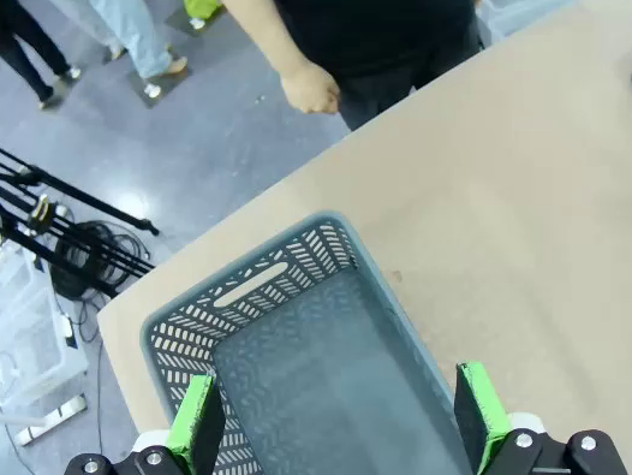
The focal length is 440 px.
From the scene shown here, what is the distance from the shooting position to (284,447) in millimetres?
428

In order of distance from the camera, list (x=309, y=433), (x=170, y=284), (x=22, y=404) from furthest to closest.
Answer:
(x=22, y=404) → (x=170, y=284) → (x=309, y=433)

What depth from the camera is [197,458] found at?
0.100 meters

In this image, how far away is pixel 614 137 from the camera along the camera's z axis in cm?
44.7

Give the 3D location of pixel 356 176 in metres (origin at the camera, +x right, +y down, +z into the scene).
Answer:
(0.049, -0.075, 0.525)

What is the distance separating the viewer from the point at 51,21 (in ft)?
9.304

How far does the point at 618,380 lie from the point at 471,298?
0.189 metres

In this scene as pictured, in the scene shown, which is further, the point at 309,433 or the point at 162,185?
the point at 162,185

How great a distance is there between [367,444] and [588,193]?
0.374 metres

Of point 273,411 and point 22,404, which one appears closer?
point 273,411

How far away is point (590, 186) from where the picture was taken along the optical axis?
43.8 cm

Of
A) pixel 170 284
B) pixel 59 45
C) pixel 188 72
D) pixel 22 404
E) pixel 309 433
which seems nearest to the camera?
pixel 309 433

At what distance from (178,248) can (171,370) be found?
4.285 feet

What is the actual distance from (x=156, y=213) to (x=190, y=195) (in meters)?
0.169

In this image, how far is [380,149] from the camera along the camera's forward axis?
52.9 cm

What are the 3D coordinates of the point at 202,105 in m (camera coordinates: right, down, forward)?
(-0.515, -0.600, 1.876)

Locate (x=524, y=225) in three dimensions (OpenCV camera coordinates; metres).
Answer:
(0.231, -0.014, 0.447)

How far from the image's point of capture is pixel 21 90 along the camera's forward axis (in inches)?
100.18

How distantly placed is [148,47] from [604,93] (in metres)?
1.842

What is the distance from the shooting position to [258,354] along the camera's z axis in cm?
47.3

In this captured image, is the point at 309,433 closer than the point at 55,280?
Yes

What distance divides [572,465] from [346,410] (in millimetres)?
370

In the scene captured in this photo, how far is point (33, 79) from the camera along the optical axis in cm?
211.9
